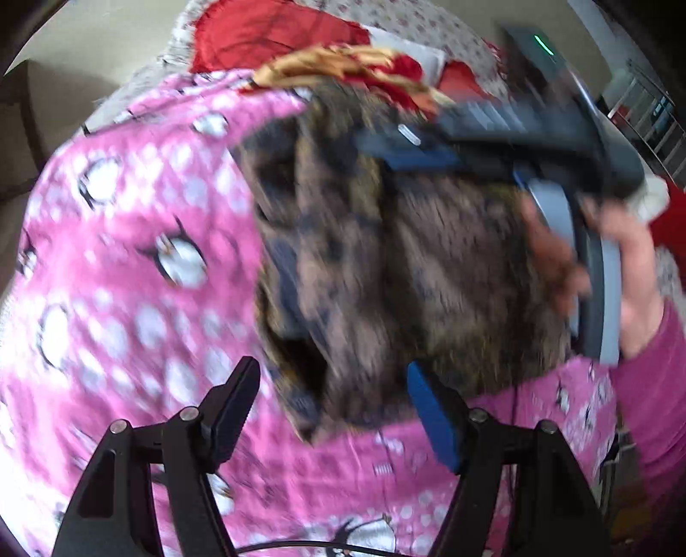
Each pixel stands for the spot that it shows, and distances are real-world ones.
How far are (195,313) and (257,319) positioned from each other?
38mm

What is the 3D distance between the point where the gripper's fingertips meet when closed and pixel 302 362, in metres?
0.021

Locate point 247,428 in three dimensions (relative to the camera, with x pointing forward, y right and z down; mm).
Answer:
(130, -48, 77)

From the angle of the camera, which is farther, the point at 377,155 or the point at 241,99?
the point at 241,99

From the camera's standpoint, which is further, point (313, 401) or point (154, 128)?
point (154, 128)

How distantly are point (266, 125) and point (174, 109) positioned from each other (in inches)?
8.39

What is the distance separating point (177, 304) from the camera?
0.136 metres

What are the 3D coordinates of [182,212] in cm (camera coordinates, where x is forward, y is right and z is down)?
(16.0, -10.7, -5.8)

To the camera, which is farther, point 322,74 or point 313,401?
point 322,74

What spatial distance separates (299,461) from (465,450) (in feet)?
0.349

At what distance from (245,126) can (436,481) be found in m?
0.324

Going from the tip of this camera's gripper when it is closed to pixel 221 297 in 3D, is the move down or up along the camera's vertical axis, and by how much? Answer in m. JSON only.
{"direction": "up", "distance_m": 0.032}

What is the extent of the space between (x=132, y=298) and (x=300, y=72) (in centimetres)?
26.7

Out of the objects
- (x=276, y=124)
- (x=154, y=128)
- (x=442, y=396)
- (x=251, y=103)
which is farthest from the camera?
(x=251, y=103)

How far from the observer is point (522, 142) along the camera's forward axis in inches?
3.22

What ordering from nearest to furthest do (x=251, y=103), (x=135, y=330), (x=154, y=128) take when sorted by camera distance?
(x=135, y=330) → (x=154, y=128) → (x=251, y=103)

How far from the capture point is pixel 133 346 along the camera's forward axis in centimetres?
11.5

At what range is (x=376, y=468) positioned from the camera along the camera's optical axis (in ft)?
0.464

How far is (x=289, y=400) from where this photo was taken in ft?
0.434

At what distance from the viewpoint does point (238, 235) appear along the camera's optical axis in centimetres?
17.1

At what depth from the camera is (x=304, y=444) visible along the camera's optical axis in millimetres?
137

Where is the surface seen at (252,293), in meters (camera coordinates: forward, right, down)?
(0.160, -0.050, 0.000)

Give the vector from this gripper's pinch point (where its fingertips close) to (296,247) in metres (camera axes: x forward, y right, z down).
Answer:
(0.010, -0.019, -0.060)

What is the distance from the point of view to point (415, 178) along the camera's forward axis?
0.174 m

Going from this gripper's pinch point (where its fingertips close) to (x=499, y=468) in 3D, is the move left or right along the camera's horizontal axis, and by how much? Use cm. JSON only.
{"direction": "right", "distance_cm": 4.5}

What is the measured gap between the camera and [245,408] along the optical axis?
0.090 meters

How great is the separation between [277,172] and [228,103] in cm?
15.7
